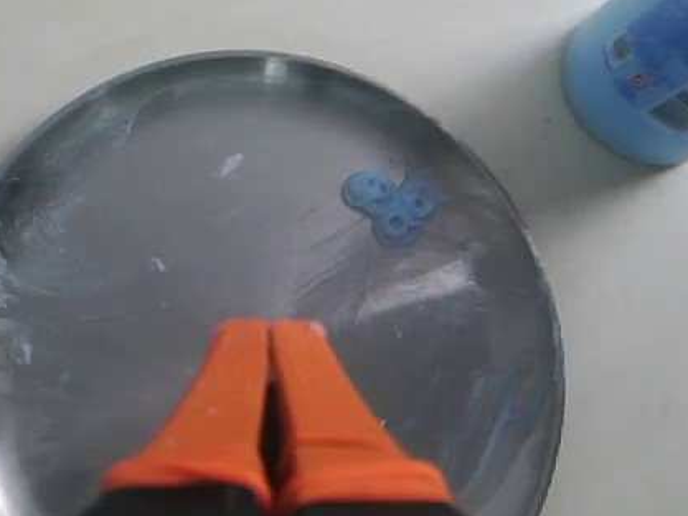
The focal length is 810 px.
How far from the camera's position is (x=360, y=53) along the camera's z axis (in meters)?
0.392

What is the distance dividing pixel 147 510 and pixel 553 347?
0.319 meters

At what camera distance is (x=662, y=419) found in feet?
1.284

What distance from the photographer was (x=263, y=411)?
95 millimetres

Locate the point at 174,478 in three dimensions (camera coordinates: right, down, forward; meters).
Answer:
(-0.016, 0.020, 0.077)

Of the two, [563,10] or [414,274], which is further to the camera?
[563,10]

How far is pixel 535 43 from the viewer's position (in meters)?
0.417

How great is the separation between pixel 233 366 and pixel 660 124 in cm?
31.5

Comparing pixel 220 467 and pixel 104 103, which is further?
pixel 104 103

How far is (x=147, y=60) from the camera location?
1.201 ft

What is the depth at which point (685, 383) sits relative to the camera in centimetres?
39.8

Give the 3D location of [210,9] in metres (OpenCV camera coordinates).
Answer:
(-0.064, -0.120, 0.378)

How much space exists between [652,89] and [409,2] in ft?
0.403

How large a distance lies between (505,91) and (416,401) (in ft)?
0.524

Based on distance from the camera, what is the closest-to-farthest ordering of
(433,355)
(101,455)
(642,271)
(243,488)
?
1. (243,488)
2. (101,455)
3. (433,355)
4. (642,271)

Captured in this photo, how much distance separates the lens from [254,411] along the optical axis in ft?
0.300

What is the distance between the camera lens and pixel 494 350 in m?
0.368

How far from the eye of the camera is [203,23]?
1.233ft

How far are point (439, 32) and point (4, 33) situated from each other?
0.210 metres

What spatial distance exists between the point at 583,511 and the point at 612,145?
166 millimetres

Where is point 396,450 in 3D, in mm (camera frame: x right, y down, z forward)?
(5, 20, 88)

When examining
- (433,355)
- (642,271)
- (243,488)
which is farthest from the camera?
(642,271)

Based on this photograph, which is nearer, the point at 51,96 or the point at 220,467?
the point at 220,467
